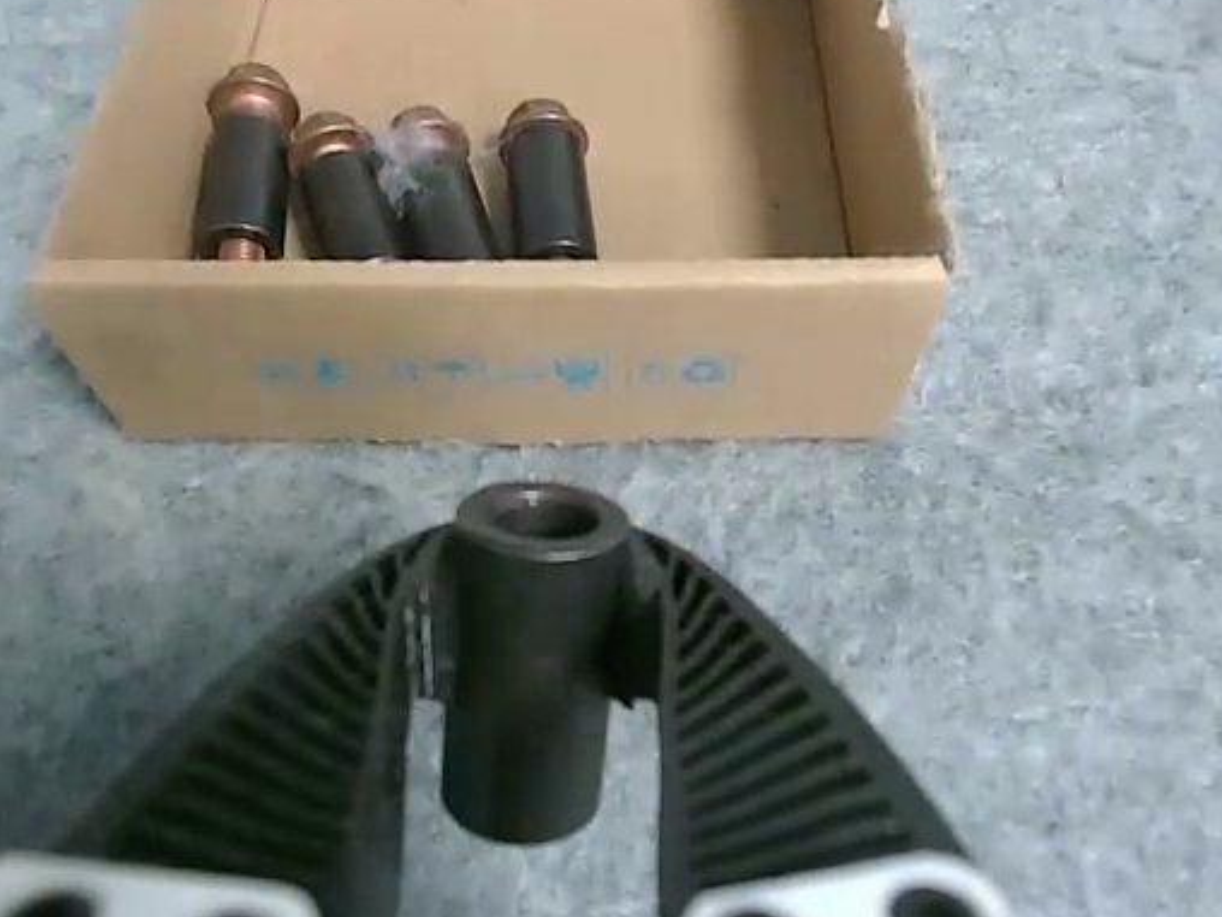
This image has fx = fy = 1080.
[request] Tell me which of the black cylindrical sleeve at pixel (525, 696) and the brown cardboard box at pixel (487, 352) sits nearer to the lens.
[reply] the black cylindrical sleeve
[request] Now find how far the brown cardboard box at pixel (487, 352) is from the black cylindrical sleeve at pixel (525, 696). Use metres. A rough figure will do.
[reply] 0.08 metres
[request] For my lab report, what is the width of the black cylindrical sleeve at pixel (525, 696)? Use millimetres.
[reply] 16 millimetres
